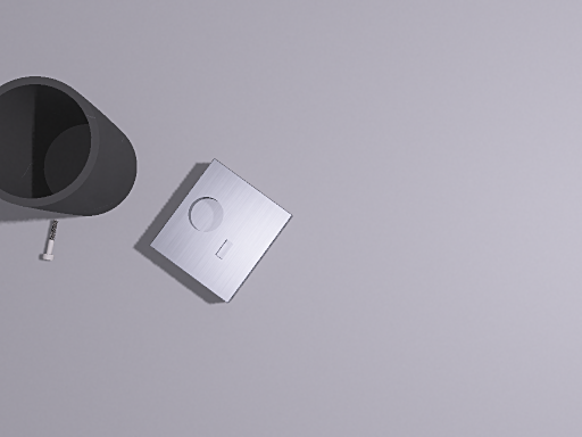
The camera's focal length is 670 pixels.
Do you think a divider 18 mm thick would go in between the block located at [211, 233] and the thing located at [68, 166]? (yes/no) yes
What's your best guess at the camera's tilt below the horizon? 86 deg
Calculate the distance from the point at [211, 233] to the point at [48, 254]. 117 mm
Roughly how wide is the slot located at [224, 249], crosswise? 6 mm
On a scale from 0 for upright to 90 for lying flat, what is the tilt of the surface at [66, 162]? 90 deg
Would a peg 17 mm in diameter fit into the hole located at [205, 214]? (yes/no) yes
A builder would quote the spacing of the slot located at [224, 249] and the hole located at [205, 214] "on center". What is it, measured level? 26 mm
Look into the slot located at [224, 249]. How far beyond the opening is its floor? 7 mm
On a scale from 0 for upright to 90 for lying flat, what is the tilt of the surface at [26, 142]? 1 deg
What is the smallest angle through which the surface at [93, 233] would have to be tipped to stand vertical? 90 deg
